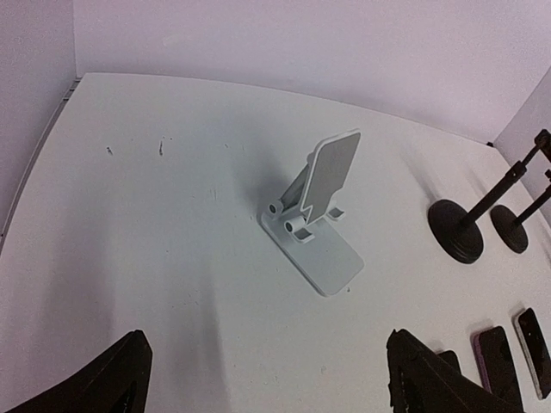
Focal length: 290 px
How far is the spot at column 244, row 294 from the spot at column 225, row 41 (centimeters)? About 39.8cm.
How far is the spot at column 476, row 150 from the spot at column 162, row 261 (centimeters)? About 79.7cm.
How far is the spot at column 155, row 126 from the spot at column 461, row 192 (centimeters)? About 53.4cm.
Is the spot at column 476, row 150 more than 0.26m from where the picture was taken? Yep.
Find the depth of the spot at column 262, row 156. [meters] About 0.376m.
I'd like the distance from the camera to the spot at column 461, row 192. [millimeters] About 475mm.
